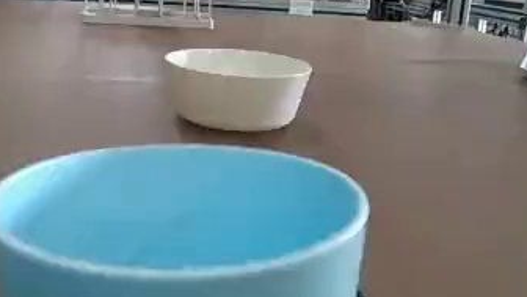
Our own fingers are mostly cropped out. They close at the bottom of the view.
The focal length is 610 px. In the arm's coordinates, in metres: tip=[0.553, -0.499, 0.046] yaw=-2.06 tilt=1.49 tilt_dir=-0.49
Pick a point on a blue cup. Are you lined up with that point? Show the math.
Blue cup: at (174, 283)
Going straight down, the gripper lands at: (191, 286)
Gap right in the image: about 0.001 m
Gap up in the image: about -0.063 m
Image right, in the arm's axes = (cos(yaw), sin(yaw)) = (cos(-2.06), sin(-2.06)) = (-0.470, -0.883)
Image up, in the arm's axes = (-sin(yaw), cos(yaw)) = (0.883, -0.470)
Move = gap right * image right + gap up * image up = 0.001 * (-0.470, -0.883) + (-0.063) * (0.883, -0.470) = (-0.056, 0.029) m
Target = tip + move = (0.553, -0.499) + (-0.056, 0.029) = (0.497, -0.470) m
Length of the move = sqrt((-0.056)^2 + 0.029^2) = 0.063 m
Lined up (within 0.02 m)? 0.063 >= 0.02, so no
